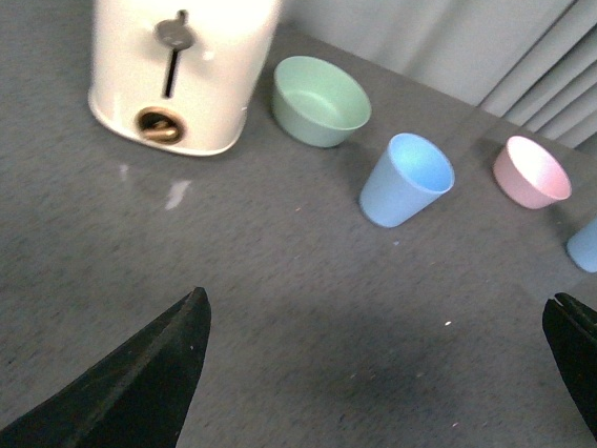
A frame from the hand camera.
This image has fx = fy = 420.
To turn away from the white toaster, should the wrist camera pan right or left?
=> right
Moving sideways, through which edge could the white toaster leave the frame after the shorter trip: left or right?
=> left
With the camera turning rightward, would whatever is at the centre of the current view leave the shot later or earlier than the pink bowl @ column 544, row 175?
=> earlier
